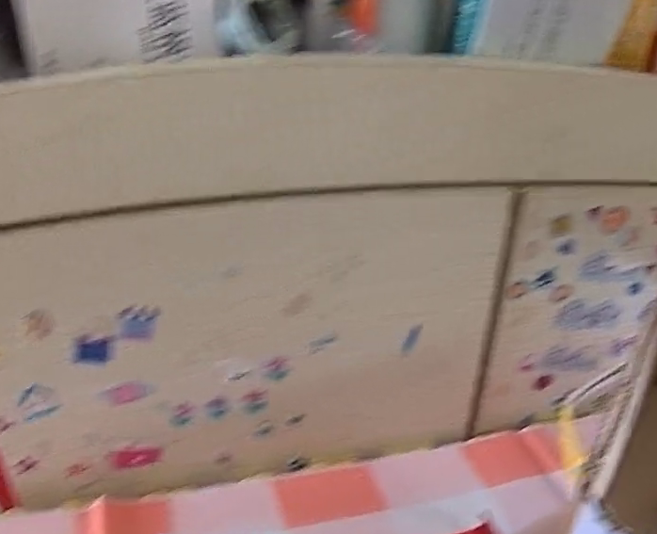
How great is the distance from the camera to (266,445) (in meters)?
0.36

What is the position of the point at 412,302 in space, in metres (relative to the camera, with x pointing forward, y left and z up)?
(0.340, -0.041, -0.017)

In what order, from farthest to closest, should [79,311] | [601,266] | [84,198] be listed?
1. [601,266]
2. [79,311]
3. [84,198]

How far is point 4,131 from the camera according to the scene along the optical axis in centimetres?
25.1

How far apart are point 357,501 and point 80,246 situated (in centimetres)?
18.7

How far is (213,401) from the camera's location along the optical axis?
34.0cm

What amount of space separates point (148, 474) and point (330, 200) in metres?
0.18

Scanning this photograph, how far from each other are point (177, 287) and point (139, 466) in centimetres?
11.0

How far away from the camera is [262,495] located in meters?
0.35

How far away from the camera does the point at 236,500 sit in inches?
13.64

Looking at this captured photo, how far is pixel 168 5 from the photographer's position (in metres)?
0.27

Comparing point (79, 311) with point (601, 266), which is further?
point (601, 266)

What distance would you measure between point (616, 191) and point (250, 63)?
19.3 cm

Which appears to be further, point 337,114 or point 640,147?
point 640,147

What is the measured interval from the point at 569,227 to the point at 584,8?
11.2 cm

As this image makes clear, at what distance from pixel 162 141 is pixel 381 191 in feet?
0.32

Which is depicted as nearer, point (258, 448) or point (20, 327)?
point (20, 327)

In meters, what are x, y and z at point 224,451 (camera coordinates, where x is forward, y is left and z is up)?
(0.358, 0.056, -0.096)

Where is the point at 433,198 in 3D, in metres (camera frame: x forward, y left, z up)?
(0.313, -0.047, 0.031)

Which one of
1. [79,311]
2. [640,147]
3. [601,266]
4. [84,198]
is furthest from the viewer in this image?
[601,266]

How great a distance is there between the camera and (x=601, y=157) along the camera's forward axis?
0.32m

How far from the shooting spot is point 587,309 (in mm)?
371

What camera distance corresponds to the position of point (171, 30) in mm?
271
